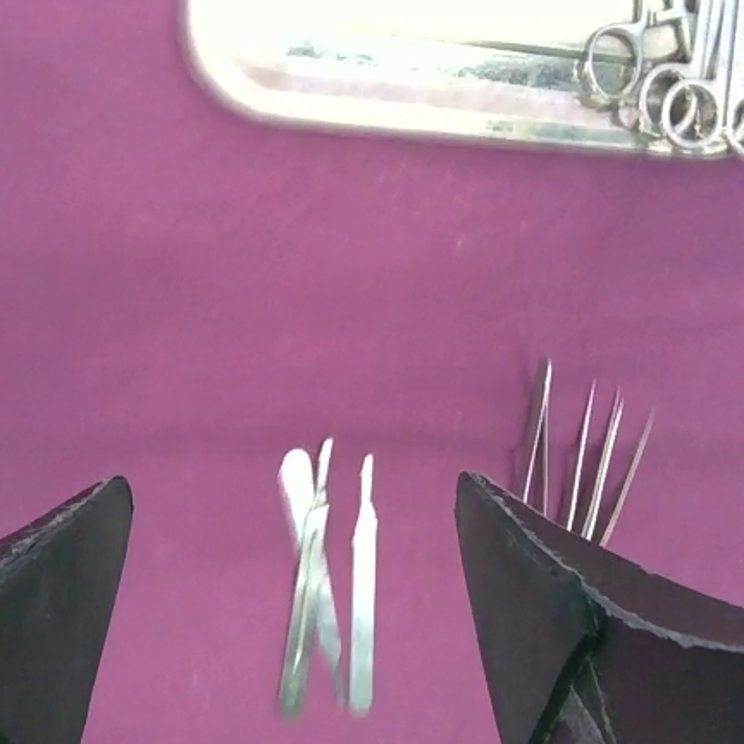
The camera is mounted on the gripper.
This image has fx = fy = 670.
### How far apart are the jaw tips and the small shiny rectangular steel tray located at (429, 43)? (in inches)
Around 7.7 inches to the small shiny rectangular steel tray.

